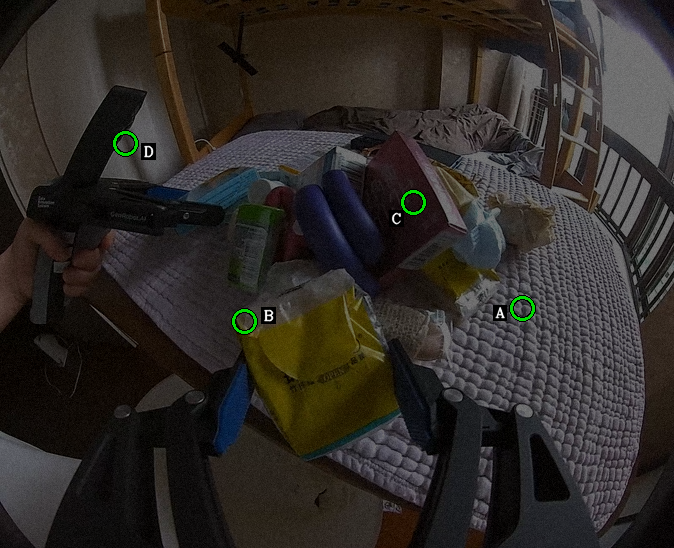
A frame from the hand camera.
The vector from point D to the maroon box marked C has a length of 178.3 cm.
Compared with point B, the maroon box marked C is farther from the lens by 6.1 cm.
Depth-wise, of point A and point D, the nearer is point A.
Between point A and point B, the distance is 22.6 cm.
